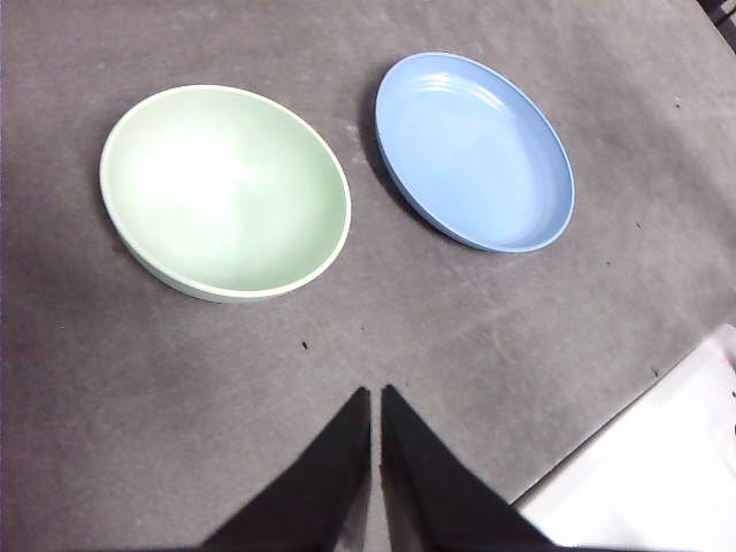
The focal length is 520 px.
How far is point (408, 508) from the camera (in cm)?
8.1
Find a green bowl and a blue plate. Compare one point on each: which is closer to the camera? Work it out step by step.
Green bowl: pixel (225, 194), depth ≈ 34.4 cm
Blue plate: pixel (474, 155), depth ≈ 47.3 cm
Comparison: 34.4 < 47.3
Answer: green bowl
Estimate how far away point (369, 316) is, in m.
0.361
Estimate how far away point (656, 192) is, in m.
0.588
